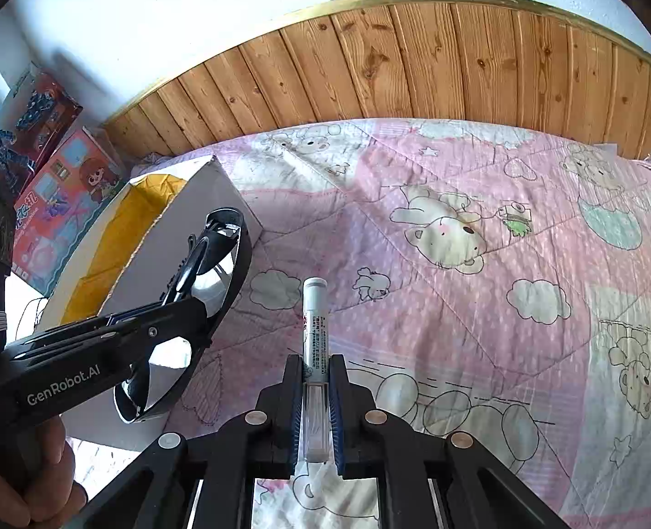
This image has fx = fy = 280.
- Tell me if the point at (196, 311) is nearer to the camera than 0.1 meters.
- no
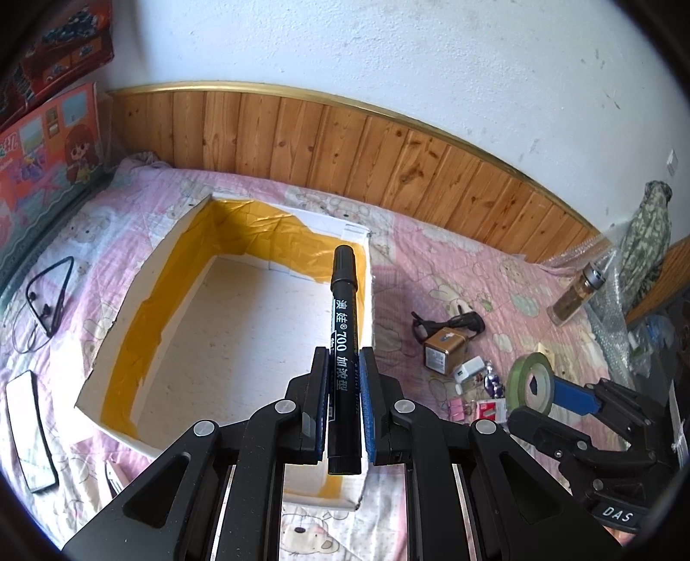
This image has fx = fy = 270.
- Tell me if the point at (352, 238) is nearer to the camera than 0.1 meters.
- no
